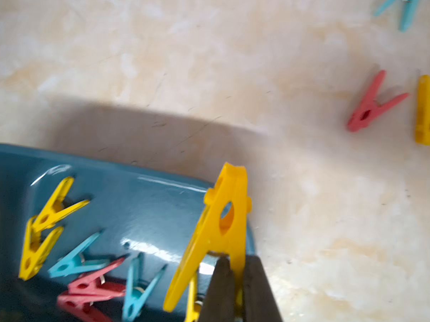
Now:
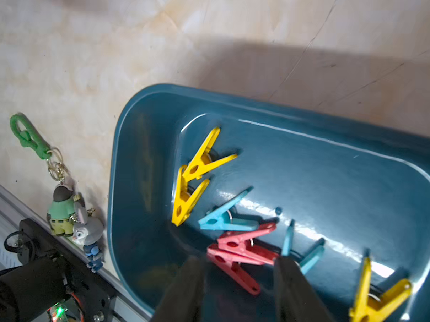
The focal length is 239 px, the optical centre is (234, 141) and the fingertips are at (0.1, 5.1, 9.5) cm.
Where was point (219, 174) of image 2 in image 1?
[72, 220]
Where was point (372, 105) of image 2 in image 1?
[191, 153]
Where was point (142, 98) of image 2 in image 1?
out of view
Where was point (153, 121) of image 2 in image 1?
[0, 175]
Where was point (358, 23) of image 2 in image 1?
[177, 96]
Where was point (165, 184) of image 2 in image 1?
[13, 238]
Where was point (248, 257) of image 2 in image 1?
[98, 295]
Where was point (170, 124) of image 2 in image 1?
[21, 177]
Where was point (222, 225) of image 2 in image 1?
[73, 269]
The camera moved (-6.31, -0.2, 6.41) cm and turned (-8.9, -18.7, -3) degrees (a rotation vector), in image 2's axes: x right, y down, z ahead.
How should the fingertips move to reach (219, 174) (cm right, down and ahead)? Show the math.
Same point in image 1: (72, 220)
Lens distortion: small
Without the rotation = (72, 220) rotated by (8.9, 18.7, 3) degrees = (169, 167)
Shift in x = 169 − 219 = -50 px
Pixels from centre = 169 − 234 = -65 px
Depth = (focal length × move right − pixels from centre × move ahead) ÷ shift = (239 × (-6.31) − (-65) × 6.41) ÷ (-50) = (-1508.09 − (-416.65)) ÷ (-50) = -1091.44 ÷ (-50) = 21.8 cm
Right of the camera ≈ -1.3 cm
Down from the camera ≈ 2.8 cm
From the fingertips = (right, down, depth) − fingertips = (-1.3, 2.8, 21.8) − (0.1, 5.1, 9.5) = (-1.4, -2.3, 12.3) cm
Between the fingers? no
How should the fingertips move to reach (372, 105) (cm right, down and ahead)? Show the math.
Same point in image 1: (191, 153)
Lens distortion: small
Without the rotation = (191, 153) rotated by (8.9, 18.7, 3) degrees = (270, 115)
Shift in x = 270 − 372 = -102 px
Pixels from centre = 270 − 234 = 36 px
Depth = (focal length × move right − pixels from centre × move ahead) ÷ shift = (239 × (-6.31) − 36 × 6.41) ÷ (-102) = (-1508.09 − 230.76) ÷ (-102) = -1738.85 ÷ (-102) = 17.0 cm
Right of the camera ≈ 9.8 cm
Down from the camera ≈ -2.4 cm
From the fingertips = (right, down, depth) − fingertips = (9.8, -2.4, 17.0) − (0.1, 5.1, 9.5) = (9.7, -7.5, 7.5) cm
Between the fingers? no
